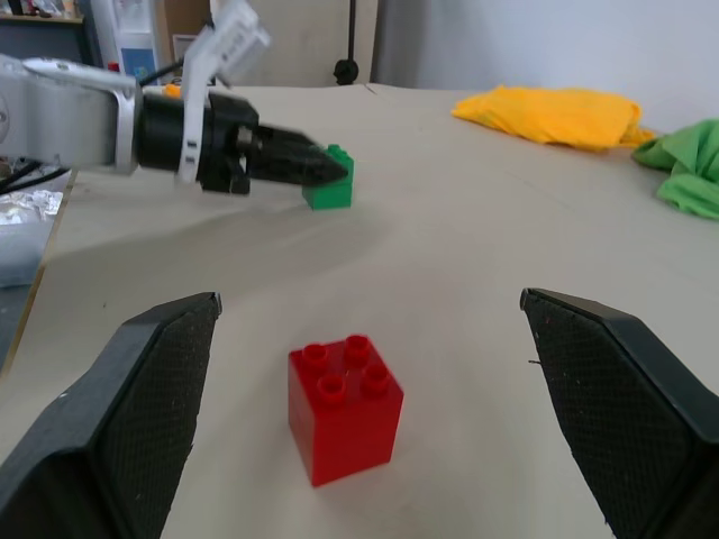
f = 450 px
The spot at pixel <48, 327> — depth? ~21.5 cm
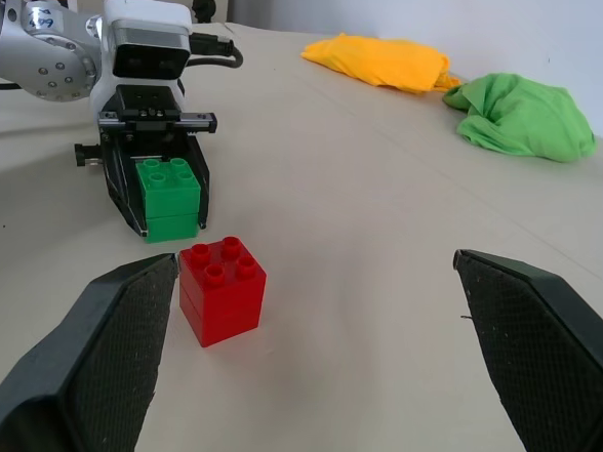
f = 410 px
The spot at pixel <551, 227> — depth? ~35.8 cm
